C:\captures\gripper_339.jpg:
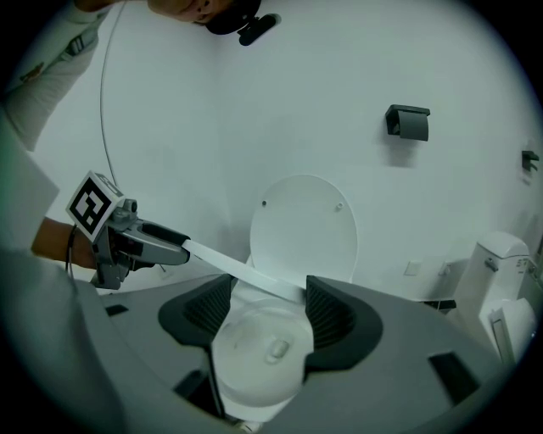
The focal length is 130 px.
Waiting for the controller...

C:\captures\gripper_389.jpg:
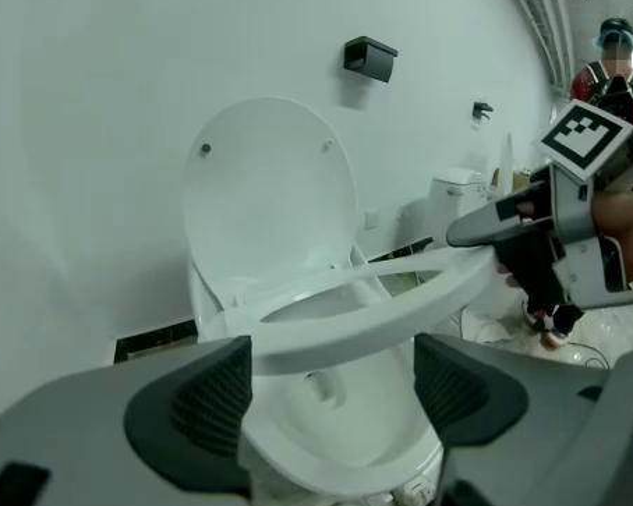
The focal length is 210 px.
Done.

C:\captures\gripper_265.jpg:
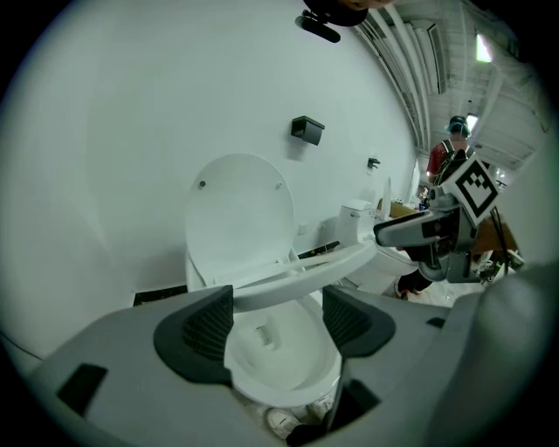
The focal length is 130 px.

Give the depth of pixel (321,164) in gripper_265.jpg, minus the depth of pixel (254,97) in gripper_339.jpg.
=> 28.5cm
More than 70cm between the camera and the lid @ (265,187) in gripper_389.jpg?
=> Nope
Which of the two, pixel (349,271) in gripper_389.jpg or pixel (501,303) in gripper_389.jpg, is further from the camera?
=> Pixel (501,303) in gripper_389.jpg
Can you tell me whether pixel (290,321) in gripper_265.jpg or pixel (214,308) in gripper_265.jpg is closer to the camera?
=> Pixel (214,308) in gripper_265.jpg
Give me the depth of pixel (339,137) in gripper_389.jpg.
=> 73.3cm
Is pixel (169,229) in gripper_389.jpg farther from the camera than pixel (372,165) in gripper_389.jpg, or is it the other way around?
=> Pixel (372,165) in gripper_389.jpg
